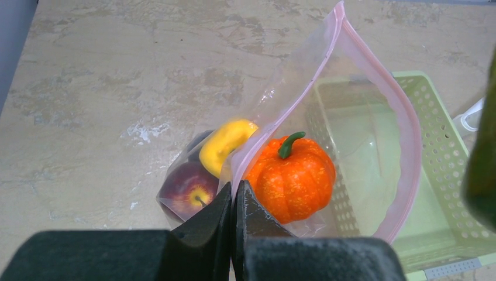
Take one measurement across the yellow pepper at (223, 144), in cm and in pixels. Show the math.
Real size: about 6.5 cm
Opposite edges: (205, 168), (244, 119)
Size in pixels = sqrt((244 - 205)^2 + (168 - 119)^2) = 63 px
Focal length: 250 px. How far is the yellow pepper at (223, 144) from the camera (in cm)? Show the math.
Depth = focal length * real size / size in pixels = 250 * 6.5 / 63 = 25.8 cm
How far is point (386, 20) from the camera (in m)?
0.58
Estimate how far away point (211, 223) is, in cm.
8.2
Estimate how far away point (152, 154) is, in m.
0.40
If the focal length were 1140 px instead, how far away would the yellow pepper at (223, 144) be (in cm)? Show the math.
Depth = focal length * real size / size in pixels = 1140 * 6.5 / 63 = 117.6 cm
